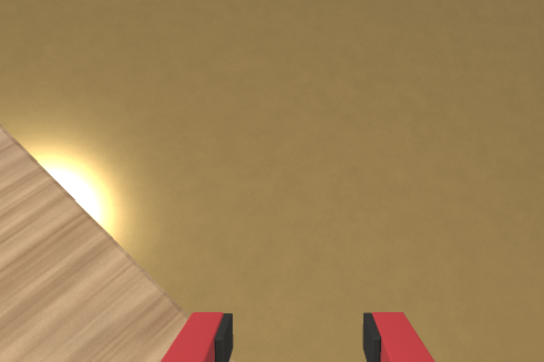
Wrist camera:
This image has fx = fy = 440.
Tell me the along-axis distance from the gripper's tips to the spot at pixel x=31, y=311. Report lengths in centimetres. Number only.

7.0

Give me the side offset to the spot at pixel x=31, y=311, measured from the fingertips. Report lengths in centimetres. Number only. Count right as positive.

-11.6

